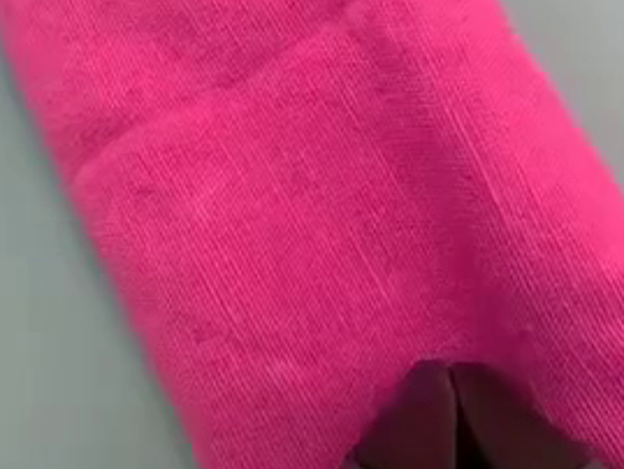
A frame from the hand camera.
> Depth reading at pixel x=38, y=91 in cm? Tell me briefly.
Seen from the camera, pixel x=38, y=91 lies at a depth of 14.0 cm.
> Where along the depth axis is pixel x=128, y=8, counting from the camera in cm? Tell me briefly.
The depth of pixel x=128, y=8 is 14.0 cm.
> How far does pixel x=226, y=59 sit from pixel x=592, y=66 in cm? Tell me briefly.
A straight line from pixel x=592, y=66 to pixel x=226, y=59 would be 6.5 cm long.
> please estimate depth for pixel x=80, y=224
Give it in cm. Tell me briefly.
From the lens, pixel x=80, y=224 is about 13.8 cm away.
> What is the Euclidean distance between pixel x=128, y=8 and pixel x=38, y=91 in cm? Tell me briefly.
A straight line from pixel x=128, y=8 to pixel x=38, y=91 would be 2.2 cm long.
